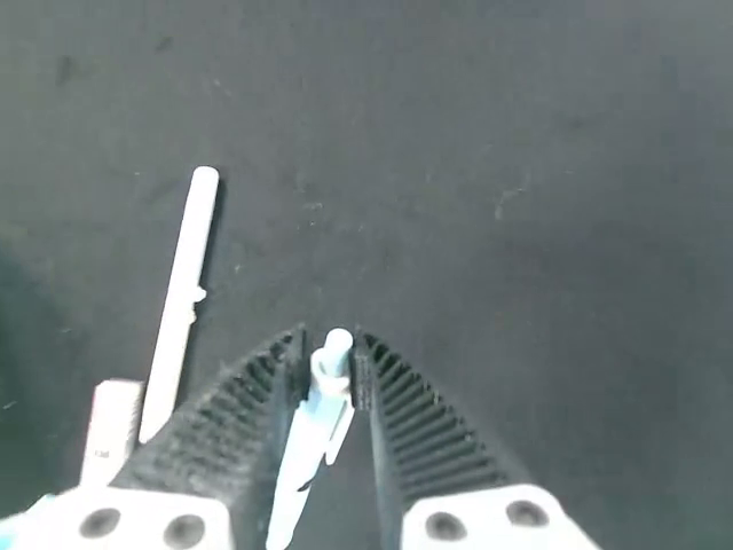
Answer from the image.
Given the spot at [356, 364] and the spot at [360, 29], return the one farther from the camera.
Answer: the spot at [360, 29]
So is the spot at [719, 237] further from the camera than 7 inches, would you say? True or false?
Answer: true
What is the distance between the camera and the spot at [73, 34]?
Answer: roughly 11.1 inches
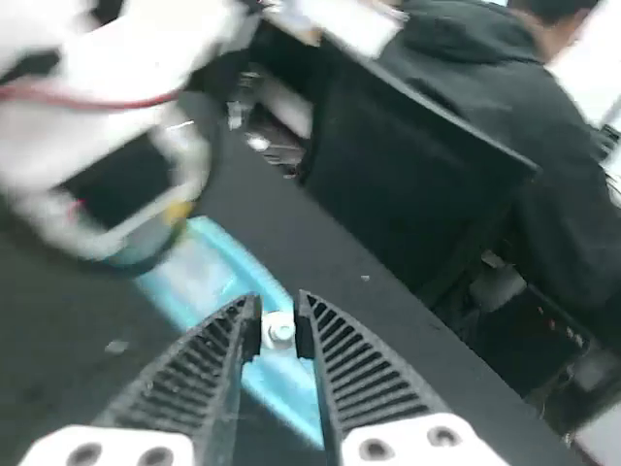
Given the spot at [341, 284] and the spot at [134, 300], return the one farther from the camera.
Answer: the spot at [341, 284]
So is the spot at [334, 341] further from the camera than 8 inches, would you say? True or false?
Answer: false
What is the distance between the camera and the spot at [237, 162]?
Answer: roughly 21.1 inches
